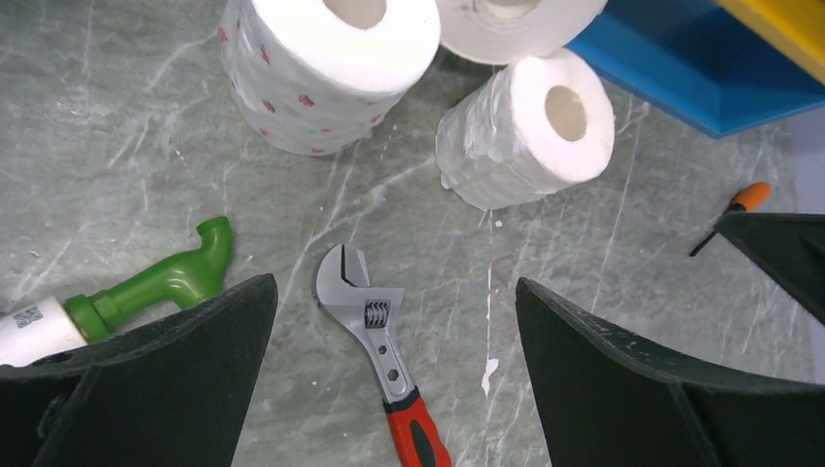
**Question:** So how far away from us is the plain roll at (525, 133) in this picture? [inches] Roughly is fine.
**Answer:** 11 in.

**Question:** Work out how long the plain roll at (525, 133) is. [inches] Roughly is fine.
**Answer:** 6 in.

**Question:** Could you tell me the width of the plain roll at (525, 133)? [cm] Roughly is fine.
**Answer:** 9 cm.

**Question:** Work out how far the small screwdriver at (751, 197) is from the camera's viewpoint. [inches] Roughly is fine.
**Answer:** 22 in.

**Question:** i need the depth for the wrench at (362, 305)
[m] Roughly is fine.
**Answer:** 0.31 m.

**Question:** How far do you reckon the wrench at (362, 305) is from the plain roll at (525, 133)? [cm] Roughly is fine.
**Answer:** 17 cm.

